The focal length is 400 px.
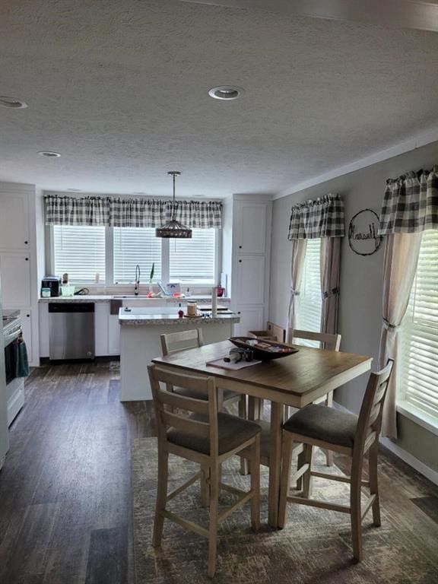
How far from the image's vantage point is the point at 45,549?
7.03 ft

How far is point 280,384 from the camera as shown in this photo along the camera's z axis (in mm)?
2076

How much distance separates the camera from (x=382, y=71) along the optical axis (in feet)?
6.31

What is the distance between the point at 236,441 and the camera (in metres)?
2.14

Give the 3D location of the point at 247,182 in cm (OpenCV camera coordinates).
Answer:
(35, -134, 497)

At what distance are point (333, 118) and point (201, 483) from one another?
2.47m

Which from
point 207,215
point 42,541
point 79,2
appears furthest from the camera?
point 207,215

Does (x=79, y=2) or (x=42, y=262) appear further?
(x=42, y=262)

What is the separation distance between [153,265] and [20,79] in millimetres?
4399

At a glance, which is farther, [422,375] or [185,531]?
[422,375]

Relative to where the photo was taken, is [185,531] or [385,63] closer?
[385,63]

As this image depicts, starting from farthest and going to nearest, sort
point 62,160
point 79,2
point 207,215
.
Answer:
point 207,215 > point 62,160 > point 79,2

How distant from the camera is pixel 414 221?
9.62 ft

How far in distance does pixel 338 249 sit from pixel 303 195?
1.21 metres

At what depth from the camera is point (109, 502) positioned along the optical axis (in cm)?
255

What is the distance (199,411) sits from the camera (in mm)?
1929

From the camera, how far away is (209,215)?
21.1 ft

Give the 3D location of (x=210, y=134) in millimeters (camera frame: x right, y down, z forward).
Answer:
(-65, -1166, 2982)

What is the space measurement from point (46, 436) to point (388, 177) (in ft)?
11.9

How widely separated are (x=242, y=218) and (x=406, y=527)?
4.40 metres

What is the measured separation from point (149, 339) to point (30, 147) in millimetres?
2123

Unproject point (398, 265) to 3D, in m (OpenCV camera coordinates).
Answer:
(1.39, -0.20, 3.12)

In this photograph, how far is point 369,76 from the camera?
1983mm
